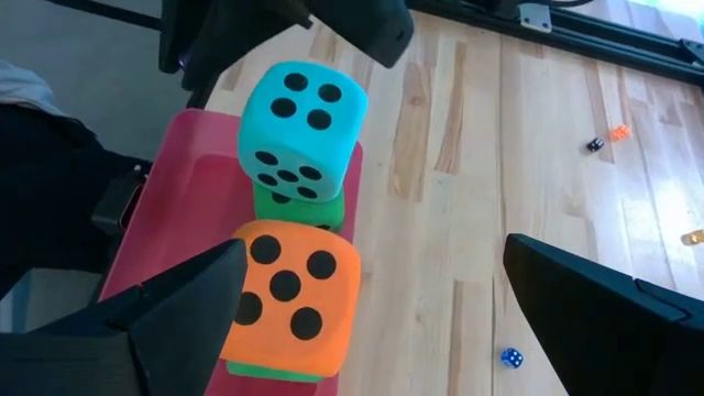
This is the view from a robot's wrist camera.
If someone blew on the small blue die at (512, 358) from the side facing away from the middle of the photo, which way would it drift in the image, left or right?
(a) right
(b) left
b
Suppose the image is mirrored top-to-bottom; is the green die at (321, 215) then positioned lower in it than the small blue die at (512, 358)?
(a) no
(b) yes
b
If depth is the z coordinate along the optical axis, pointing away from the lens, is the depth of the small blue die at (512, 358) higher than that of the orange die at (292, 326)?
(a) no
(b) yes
b
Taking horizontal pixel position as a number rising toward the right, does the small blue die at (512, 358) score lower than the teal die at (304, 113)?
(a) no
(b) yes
a
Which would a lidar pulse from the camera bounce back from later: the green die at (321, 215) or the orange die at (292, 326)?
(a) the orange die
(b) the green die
b
